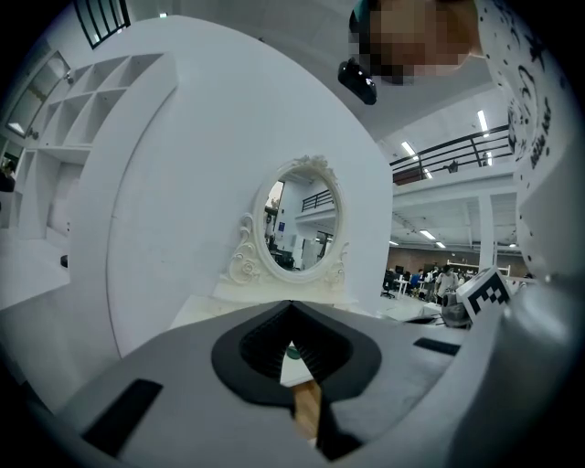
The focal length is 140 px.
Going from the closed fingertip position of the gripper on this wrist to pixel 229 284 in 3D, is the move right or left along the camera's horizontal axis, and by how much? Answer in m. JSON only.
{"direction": "left", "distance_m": 0.279}

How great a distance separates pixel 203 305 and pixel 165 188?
1.810ft

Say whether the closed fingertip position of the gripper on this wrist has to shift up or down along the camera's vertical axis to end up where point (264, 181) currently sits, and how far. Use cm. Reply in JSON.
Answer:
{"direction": "up", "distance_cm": 30.8}

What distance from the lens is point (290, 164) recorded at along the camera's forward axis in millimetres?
664

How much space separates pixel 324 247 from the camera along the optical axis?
0.786m

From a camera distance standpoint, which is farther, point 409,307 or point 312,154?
point 409,307

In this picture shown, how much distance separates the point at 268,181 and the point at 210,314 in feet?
2.048

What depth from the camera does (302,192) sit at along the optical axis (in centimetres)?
74.4

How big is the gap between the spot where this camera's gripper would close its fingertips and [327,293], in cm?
71.3

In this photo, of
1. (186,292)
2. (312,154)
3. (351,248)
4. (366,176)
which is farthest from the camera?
(366,176)

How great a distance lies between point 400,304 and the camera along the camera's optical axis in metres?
3.620

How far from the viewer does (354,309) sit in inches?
29.05

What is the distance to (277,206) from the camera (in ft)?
2.233

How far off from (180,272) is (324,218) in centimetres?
80.0

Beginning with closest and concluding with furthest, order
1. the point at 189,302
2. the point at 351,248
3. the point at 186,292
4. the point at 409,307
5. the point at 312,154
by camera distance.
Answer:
the point at 189,302
the point at 186,292
the point at 312,154
the point at 351,248
the point at 409,307

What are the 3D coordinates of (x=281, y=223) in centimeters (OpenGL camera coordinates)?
(-4.8, 5.4, -69.3)

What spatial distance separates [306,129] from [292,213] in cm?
56.9

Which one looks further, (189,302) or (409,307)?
(409,307)

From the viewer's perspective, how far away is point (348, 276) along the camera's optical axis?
0.845 meters

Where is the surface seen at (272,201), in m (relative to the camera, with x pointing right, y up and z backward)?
(-0.092, 0.161, -0.667)

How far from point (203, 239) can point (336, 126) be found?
114.9 centimetres

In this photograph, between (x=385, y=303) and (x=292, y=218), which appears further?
(x=385, y=303)

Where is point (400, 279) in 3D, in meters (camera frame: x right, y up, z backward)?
(4.514, -1.871, -4.711)

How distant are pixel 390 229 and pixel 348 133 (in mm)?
899

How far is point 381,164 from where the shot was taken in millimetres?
1081

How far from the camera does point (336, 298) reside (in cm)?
69.1

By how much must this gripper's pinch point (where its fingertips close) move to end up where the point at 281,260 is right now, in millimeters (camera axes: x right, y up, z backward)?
(-60, -75, -567)
